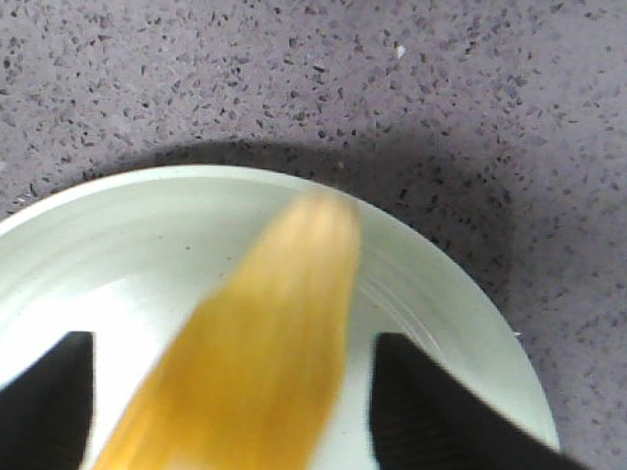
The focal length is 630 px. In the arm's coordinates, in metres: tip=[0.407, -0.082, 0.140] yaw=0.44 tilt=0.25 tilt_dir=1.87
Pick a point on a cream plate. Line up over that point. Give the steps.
Cream plate: at (115, 256)
Where the gripper would land: (236, 360)
Gap right in the picture ≈ -0.031 m
Gap up in the picture ≈ 0.014 m
Picture right, in the arm's axes = (cos(yaw), sin(yaw)) = (cos(0.44), sin(0.44)) = (0.905, 0.426)
Picture up, in the arm's axes = (-sin(yaw), cos(yaw)) = (-0.426, 0.905)
Move = gap right * picture right + gap up * picture up = -0.031 * (0.905, 0.426) + 0.014 * (-0.426, 0.905) = (-0.034, -0.001) m
Goal = tip + move = (0.407, -0.082) + (-0.034, -0.001) = (0.373, -0.083) m
Length of the move = sqrt((-0.034)^2 + (-0.001)^2) = 0.034 m
Lined up before moving (within 0.02 m)? 0.034 >= 0.02, so no
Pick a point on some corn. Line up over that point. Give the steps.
Corn: at (200, 466)
Where the gripper would land: (236, 360)
Gap right in the picture ≈ -0.007 m
Gap up in the picture ≈ -0.022 m
Picture right, in the arm's axes = (cos(yaw), sin(yaw)) = (cos(0.44), sin(0.44)) = (0.905, 0.426)
Picture up, in the arm's axes = (-sin(yaw), cos(yaw)) = (-0.426, 0.905)
Move = gap right * picture right + gap up * picture up = -0.007 * (0.905, 0.426) + (-0.022) * (-0.426, 0.905) = (0.003, -0.023) m
Goal = tip + move = (0.407, -0.082) + (0.003, -0.023) = (0.410, -0.105) m
Length of the move = sqrt(0.003^2 + (-0.023)^2) = 0.023 m
Lined up before moving (within 0.02 m)? 0.023 >= 0.02, so no
